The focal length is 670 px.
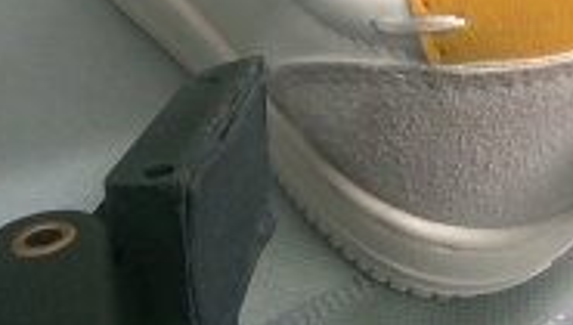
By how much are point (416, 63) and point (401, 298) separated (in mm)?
48

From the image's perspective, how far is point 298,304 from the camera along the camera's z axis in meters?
0.118

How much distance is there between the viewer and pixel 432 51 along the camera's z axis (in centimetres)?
8.9

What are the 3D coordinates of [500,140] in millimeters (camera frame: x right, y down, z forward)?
(32, -3, 97)

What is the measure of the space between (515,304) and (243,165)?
6.5 centimetres

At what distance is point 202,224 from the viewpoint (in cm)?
7.3

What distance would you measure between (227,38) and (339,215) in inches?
1.41

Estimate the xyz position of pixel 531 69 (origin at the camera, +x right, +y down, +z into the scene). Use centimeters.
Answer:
(3.4, -1.3, 8.9)

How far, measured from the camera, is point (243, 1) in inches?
3.89

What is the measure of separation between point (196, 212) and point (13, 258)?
0.054 ft

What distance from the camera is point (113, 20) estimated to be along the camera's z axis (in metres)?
0.149

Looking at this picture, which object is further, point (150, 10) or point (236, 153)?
point (150, 10)

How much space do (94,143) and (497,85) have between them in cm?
7.6

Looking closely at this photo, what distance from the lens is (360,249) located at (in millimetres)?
118

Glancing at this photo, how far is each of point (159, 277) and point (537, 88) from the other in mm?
56

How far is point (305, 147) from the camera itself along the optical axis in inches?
4.38

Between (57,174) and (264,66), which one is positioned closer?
(264,66)

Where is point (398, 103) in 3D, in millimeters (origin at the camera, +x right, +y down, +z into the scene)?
(16, -9, 96)

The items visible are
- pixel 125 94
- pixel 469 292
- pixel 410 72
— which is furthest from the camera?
pixel 125 94

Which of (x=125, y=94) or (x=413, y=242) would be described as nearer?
(x=413, y=242)

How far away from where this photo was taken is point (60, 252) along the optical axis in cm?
6.7

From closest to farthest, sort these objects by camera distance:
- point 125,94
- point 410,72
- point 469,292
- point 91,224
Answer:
point 91,224 → point 410,72 → point 469,292 → point 125,94

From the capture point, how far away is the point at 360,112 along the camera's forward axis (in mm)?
101
